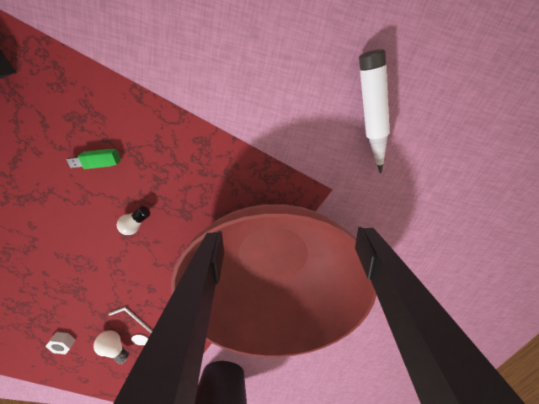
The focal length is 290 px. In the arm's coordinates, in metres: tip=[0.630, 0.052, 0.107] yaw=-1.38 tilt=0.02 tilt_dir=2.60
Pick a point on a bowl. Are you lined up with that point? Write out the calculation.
Bowl: pixel (283, 282)
Where the gripper would land: (280, 150)
Gap right in the picture ≈ 0.001 m
Gap up in the picture ≈ -0.157 m
Picture right, in the arm's axes = (cos(yaw), sin(yaw)) = (cos(-1.38), sin(-1.38)) = (0.190, -0.982)
Picture up, in the arm's axes = (-sin(yaw), cos(yaw)) = (0.982, 0.190)
Move = gap right × picture right + gap up × picture up = 0.001 × (0.190, -0.982) + (-0.157) × (0.982, 0.190) = (-0.154, -0.031) m
New position = tip + move = (0.630, 0.052) + (-0.154, -0.031) = (0.476, 0.021) m
Length of the move = √((-0.154)² + (-0.031)²) = 0.157 m
Lined up (within 0.02 m)? 0.157 ≥ 0.02, so no
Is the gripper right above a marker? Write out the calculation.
Marker: pixel (376, 101)
Where the gripper would land: (280, 150)
Gap right in the picture ≈ 0.070 m
Gap up in the picture ≈ 0.042 m
Picture right, in the arm's axes = (cos(yaw), sin(yaw)) = (cos(-1.38), sin(-1.38)) = (0.190, -0.982)
Picture up, in the arm's axes = (-sin(yaw), cos(yaw)) = (0.982, 0.190)
Move = gap right × picture right + gap up × picture up = 0.070 × (0.190, -0.982) + 0.042 × (0.982, 0.190) = (0.055, -0.061) m
New position = tip + move = (0.630, 0.052) + (0.055, -0.061) = (0.685, -0.009) m
Length of the move = √(0.055² + (-0.061)²) = 0.082 m
Lined up (within 0.02 m)? 0.082 ≥ 0.02, so no
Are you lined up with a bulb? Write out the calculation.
Bulb: pixel (132, 220)
Where the gripper would land: (280, 150)
Gap right in the picture ≈ -0.140 m
Gap up in the picture ≈ -0.060 m
Picture right, in the arm's axes = (cos(yaw), sin(yaw)) = (cos(-1.38), sin(-1.38)) = (0.190, -0.982)
Picture up, in the arm's axes = (-sin(yaw), cos(yaw)) = (0.982, 0.190)
Move = gap right × picture right + gap up × picture up = -0.140 × (0.190, -0.982) + (-0.060) × (0.982, 0.190) = (-0.086, 0.126) m
New position = tip + move = (0.630, 0.052) + (-0.086, 0.126) = (0.544, 0.178) m
Length of the move = √((-0.086)² + 0.126²) = 0.153 m
Lined up (within 0.02 m)? 0.153 ≥ 0.02, so no
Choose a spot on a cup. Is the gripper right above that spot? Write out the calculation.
Cup: pixel (221, 384)
Where the gripper would land: (280, 150)
Gap right in the picture ≈ -0.082 m
Gap up in the picture ≈ -0.313 m
Picture right, in the arm's axes = (cos(yaw), sin(yaw)) = (cos(-1.38), sin(-1.38)) = (0.190, -0.982)
Picture up, in the arm's axes = (-sin(yaw), cos(yaw)) = (0.982, 0.190)
Move = gap right × picture right + gap up × picture up = -0.082 × (0.190, -0.982) + (-0.313) × (0.982, 0.190) = (-0.323, 0.021) m
New position = tip + move = (0.630, 0.052) + (-0.323, 0.021) = (0.307, 0.073) m
Length of the move = √((-0.323)² + 0.021²) = 0.324 m
Lined up (within 0.02 m)? 0.324 ≥ 0.02, so no
